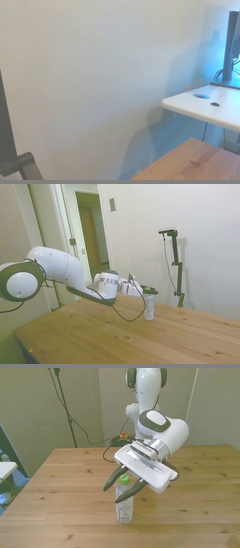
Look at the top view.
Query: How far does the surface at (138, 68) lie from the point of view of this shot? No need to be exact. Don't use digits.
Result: Eighty-seven centimetres
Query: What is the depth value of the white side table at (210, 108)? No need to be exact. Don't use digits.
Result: Eighty-seven centimetres
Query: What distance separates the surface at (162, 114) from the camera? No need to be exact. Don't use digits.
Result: One hundred nine centimetres
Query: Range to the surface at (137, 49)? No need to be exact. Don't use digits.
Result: Eighty-four centimetres
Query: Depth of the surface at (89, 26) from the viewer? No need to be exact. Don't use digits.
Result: Sixty-seven centimetres
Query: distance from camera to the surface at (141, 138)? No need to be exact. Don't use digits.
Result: One hundred one centimetres
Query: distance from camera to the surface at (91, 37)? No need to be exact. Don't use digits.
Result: Sixty-eight centimetres
